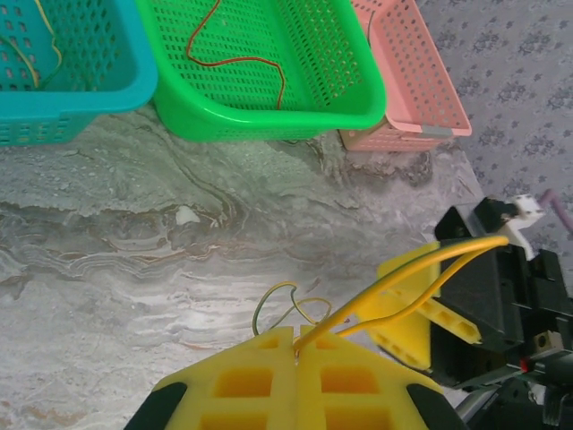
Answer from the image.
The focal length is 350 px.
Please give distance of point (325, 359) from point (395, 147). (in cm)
48.6 cm
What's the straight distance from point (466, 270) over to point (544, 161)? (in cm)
60.2 cm
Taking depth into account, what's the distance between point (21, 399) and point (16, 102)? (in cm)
17.7 cm
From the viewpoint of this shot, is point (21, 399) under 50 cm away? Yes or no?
yes
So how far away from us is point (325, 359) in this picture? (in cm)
7.3 cm
